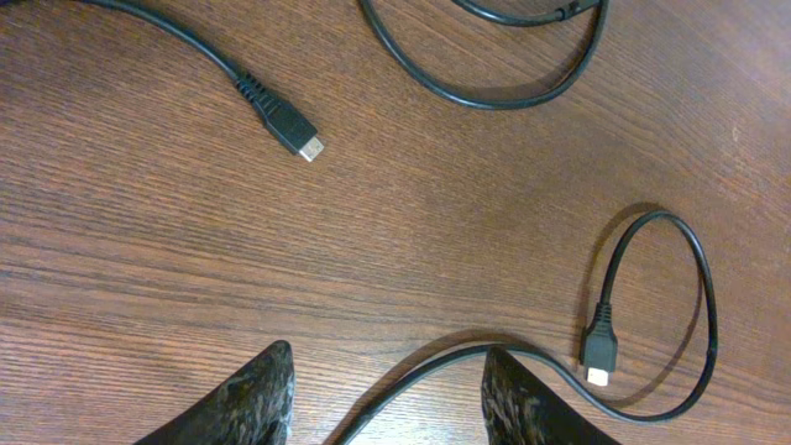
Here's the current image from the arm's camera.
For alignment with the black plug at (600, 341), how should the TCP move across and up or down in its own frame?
13.1 cm right and 10.9 cm down
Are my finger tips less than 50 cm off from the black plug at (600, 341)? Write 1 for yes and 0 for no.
1
